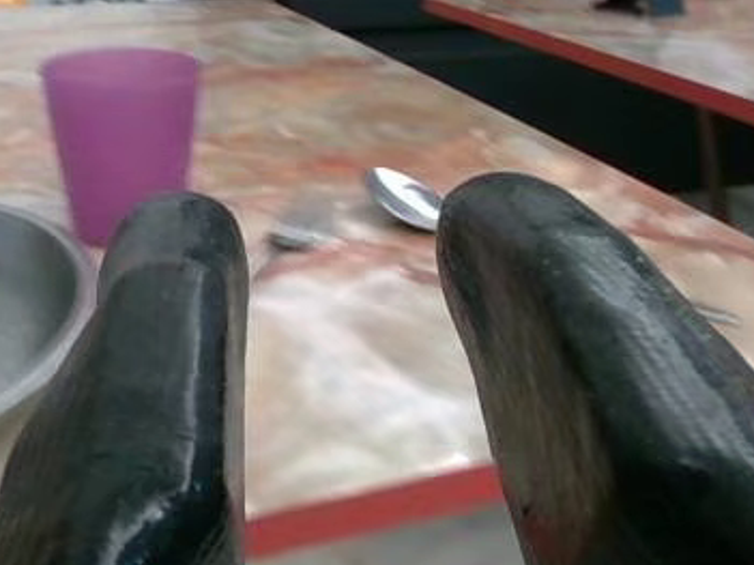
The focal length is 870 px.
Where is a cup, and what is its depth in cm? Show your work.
Position in the image: (125, 136)
Opposite edges: (60, 152), (193, 130)
Size in the image = √((193 - 60)² + (152 - 130)²) = 135 px
Actual size ≈ 6.1 cm
Distance from the camera = focal length · actual size / size in the image = 870 · 6.1 / 135 = 39.3 cm
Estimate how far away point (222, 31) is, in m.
0.882
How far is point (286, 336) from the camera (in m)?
0.331
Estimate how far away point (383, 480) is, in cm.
25.8
